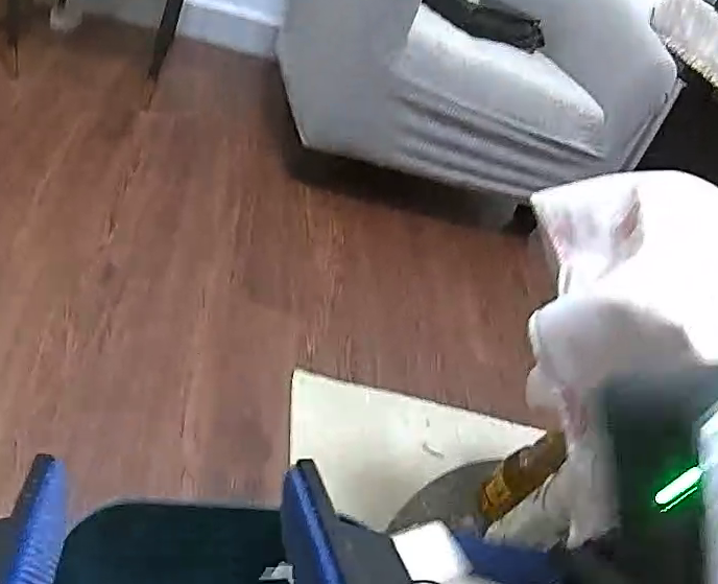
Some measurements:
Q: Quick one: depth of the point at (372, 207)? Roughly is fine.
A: About 1267 millimeters
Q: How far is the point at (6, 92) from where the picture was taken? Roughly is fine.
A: About 1093 millimeters
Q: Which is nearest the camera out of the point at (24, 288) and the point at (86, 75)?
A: The point at (24, 288)
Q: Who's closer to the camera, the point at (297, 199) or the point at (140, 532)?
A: The point at (140, 532)
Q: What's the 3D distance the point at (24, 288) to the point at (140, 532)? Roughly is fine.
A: About 529 millimeters
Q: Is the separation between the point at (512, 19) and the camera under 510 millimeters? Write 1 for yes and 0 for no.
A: 0
